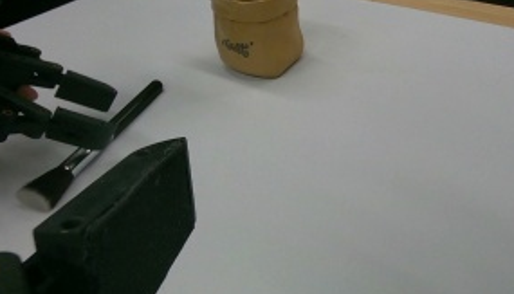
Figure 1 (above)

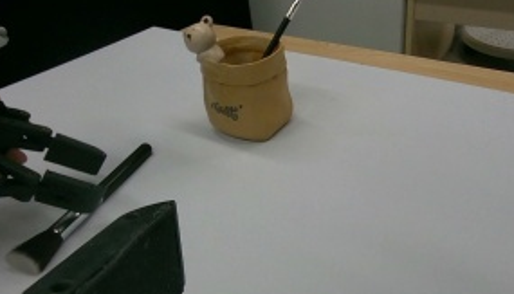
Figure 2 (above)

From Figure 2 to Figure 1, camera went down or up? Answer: Down.
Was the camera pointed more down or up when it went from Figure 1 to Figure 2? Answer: Up.
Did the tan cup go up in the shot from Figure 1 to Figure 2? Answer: No.
